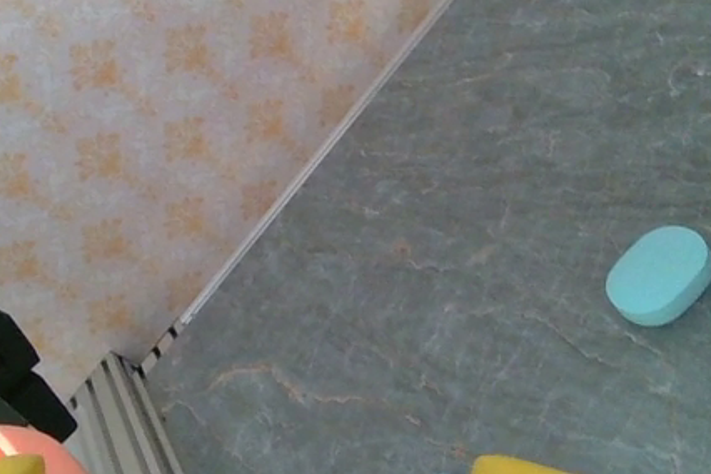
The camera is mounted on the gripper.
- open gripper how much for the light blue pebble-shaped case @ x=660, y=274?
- 6.0 centimeters
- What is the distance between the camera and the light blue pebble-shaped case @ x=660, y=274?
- 36.4 centimeters
